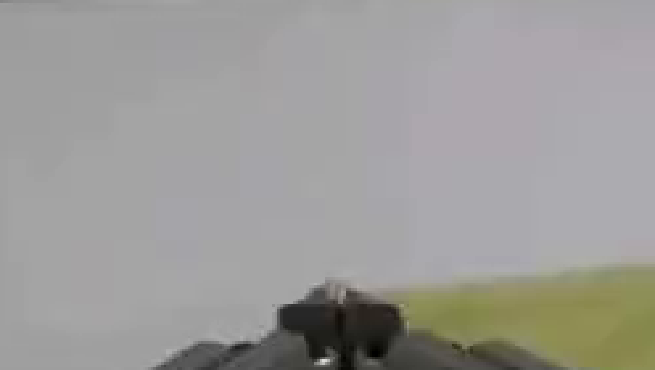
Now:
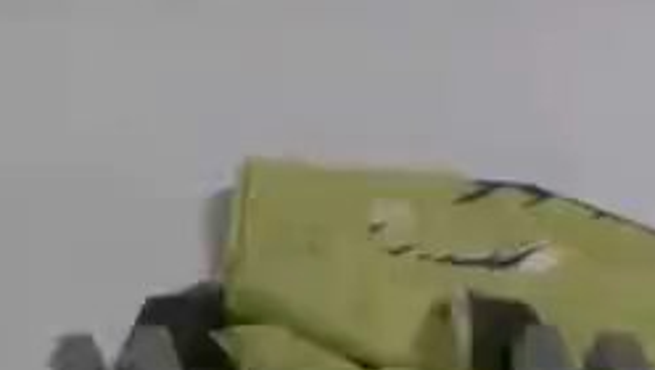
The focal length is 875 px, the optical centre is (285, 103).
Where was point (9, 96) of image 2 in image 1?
out of view
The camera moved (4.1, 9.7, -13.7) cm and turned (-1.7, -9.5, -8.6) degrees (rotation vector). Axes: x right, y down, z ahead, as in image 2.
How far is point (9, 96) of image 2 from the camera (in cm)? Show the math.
Same point in image 1: out of view, so can't triangulate
Depth ≈ 30.9 cm
